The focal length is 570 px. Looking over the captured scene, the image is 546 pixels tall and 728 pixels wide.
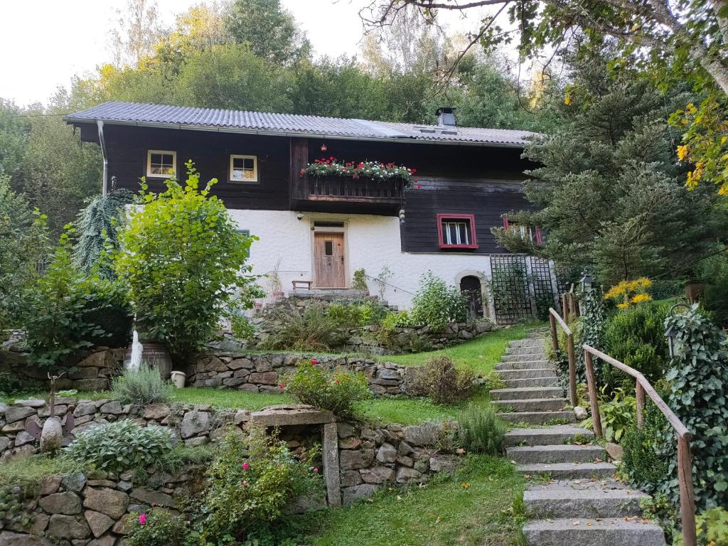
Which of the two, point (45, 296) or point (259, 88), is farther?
point (259, 88)

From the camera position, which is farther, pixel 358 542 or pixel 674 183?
pixel 674 183

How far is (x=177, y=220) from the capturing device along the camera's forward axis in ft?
28.4

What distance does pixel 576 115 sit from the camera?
1167 cm

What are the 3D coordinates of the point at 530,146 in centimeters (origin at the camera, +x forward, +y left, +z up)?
(1241, -360, 275)

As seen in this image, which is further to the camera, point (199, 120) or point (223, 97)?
point (223, 97)

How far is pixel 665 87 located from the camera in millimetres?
7258

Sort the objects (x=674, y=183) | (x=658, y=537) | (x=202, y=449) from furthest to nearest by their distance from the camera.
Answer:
(x=674, y=183), (x=202, y=449), (x=658, y=537)

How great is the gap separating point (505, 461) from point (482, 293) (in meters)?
9.45

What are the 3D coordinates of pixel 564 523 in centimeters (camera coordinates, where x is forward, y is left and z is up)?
(506, -178, -222)

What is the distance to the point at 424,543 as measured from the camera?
16.9ft

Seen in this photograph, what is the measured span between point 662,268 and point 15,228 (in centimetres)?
1099

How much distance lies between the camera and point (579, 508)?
5215 millimetres

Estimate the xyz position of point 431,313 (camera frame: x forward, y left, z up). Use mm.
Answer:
(12109, -1422, -865)

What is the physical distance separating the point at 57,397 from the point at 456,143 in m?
11.9

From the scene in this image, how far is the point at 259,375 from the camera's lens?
9.02m

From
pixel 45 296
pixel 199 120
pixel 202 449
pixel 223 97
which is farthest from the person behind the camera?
pixel 223 97

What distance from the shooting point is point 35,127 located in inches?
890

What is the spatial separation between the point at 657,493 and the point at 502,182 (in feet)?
42.4

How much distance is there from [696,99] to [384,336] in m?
8.71

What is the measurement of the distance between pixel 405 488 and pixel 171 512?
2475 millimetres

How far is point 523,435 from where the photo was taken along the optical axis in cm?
677

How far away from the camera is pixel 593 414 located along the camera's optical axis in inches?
270
